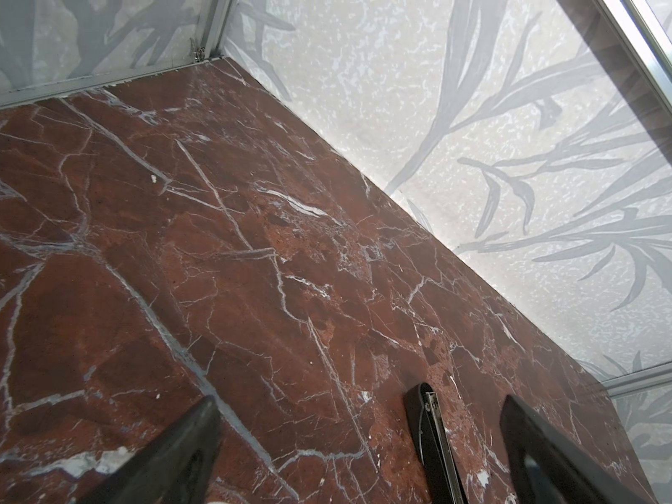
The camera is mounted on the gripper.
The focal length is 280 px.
Okay, the surface at (290, 381) versus the surface at (160, 345): which one's closer to the camera?
The surface at (160, 345) is closer to the camera.
So how far away from us is the surface at (361, 293) in this picture?
About 35.5 centimetres.
How far does the surface at (34, 345) lie from the point of view of this shot?
The depth is 17.9 centimetres.
What's the range from the camera to the surface at (363, 321)?
I'd estimate 33.2 centimetres.
Is the surface at (643, 456) or is the surface at (357, 201) the farther one from the camera?
The surface at (643, 456) is more distant.
Using depth, how far is the surface at (643, 456) from the surface at (160, 345)?
Approximately 102.7 centimetres.
